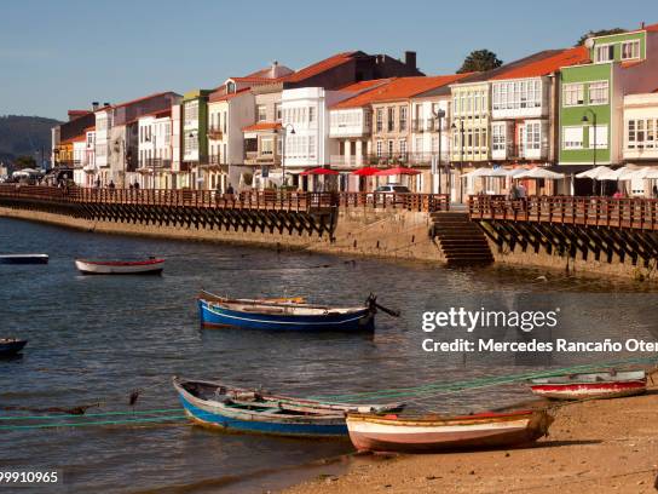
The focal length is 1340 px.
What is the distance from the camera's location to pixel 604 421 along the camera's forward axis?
29041 millimetres

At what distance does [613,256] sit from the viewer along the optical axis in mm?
59949

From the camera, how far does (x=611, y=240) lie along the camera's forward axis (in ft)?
197

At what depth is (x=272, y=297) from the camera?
59.8 m

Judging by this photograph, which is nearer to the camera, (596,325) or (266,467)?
(266,467)

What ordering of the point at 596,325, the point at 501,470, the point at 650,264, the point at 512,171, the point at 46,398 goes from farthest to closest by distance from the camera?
the point at 512,171, the point at 650,264, the point at 596,325, the point at 46,398, the point at 501,470

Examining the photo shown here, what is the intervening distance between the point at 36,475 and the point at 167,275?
150ft

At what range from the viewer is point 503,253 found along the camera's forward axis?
7061cm

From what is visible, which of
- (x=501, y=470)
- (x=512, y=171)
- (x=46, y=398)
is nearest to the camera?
(x=501, y=470)

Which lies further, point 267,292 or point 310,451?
point 267,292

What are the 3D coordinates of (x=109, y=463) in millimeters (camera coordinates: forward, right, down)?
(29044, -4760, 4682)

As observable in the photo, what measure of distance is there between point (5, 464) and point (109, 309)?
2885cm

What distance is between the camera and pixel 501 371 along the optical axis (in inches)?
1498

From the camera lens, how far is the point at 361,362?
41586 mm

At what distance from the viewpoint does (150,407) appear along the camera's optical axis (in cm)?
3432

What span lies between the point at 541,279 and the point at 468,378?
2462cm

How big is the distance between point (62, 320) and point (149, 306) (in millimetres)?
5365

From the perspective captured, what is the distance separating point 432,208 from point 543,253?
32.9 feet

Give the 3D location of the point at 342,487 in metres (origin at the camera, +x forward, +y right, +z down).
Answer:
(25.20, 0.26, 4.52)

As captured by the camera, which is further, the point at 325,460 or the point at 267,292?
the point at 267,292

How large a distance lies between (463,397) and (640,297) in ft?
64.9

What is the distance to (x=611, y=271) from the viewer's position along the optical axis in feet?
196

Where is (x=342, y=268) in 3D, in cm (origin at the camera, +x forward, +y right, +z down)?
(7343, 76, 116)
